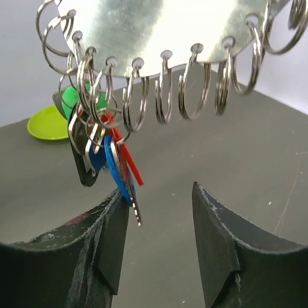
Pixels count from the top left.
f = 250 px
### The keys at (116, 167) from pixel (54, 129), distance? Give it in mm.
515 millimetres.

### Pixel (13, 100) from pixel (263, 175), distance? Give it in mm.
608 millimetres.

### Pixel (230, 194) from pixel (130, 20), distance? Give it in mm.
379 millimetres.

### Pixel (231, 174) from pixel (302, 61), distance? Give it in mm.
364 millimetres.

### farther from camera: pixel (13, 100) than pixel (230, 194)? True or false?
True.

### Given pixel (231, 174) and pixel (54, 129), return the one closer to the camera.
Pixel (231, 174).

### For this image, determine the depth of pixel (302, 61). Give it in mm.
588 millimetres.

